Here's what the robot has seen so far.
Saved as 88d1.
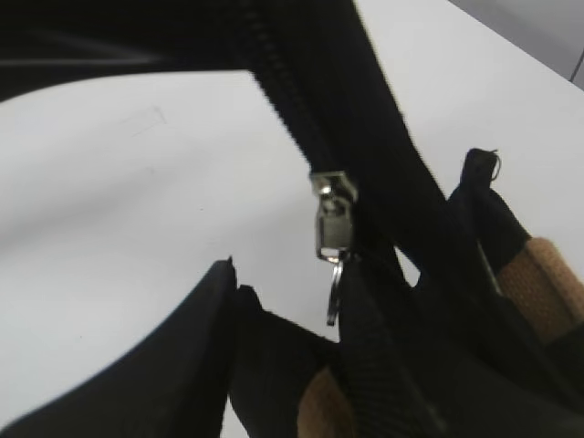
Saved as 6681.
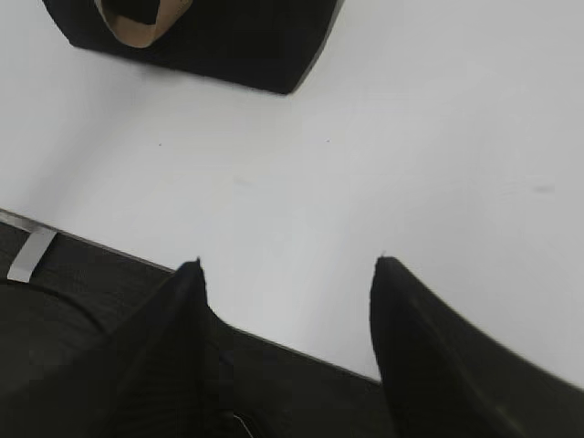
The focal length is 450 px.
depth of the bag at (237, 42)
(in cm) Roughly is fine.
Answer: About 37 centimeters
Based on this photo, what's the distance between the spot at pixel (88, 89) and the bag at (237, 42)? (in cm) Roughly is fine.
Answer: About 16 centimeters
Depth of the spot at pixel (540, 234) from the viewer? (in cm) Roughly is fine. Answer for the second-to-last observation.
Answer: About 33 centimeters
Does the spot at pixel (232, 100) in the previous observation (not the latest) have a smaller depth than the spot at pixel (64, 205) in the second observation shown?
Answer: No
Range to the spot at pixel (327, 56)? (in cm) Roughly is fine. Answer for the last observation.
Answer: About 43 centimeters
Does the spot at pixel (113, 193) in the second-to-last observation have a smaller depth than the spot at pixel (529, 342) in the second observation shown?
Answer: No
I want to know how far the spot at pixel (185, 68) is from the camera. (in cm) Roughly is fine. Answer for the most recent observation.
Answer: About 42 centimeters
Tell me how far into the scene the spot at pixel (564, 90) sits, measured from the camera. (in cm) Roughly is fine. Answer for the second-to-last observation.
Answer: About 41 centimeters
